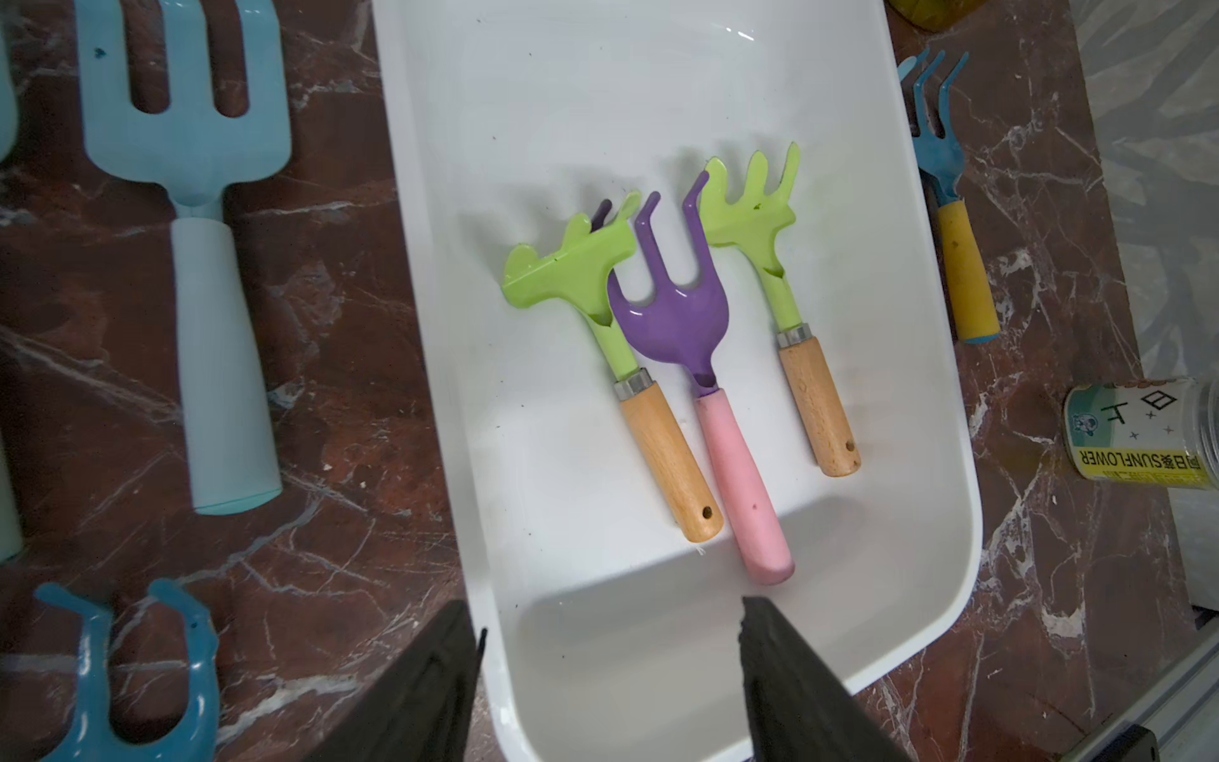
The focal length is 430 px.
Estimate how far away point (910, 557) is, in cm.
23.2
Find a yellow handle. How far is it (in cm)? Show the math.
Pixel: (975, 319)
Opposite edges: (948, 204), (981, 342)
Size in pixels = √((981 - 948)² + (342 - 204)²) = 142 px
Real size ≈ 10.2 cm
Depth = focal length · real size / size in pixels = 430 · 10.2 / 142 = 30.9 cm
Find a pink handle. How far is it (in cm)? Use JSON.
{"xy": [746, 501], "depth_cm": 22.6}
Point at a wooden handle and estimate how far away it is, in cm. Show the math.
Pixel: (649, 416)
Opposite edges: (638, 394), (709, 539)
Size in pixels = √((709 - 638)² + (539 - 394)²) = 161 px
Real size ≈ 7.8 cm
Depth = focal length · real size / size in pixels = 430 · 7.8 / 161 = 20.8 cm
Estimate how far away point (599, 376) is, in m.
0.225
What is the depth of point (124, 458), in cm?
15.9
